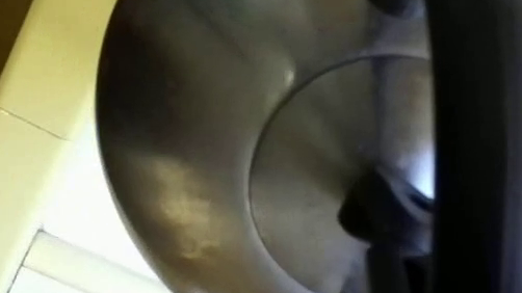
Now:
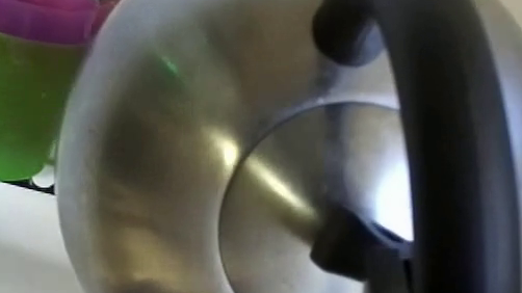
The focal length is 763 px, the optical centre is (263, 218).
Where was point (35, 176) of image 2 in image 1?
hidden
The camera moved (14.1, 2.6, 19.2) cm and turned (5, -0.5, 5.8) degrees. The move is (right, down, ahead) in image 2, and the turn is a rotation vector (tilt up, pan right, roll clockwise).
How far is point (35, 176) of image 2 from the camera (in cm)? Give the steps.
Same point in image 1: hidden, so can't triangulate
Depth by eye ≈ 44.3 cm
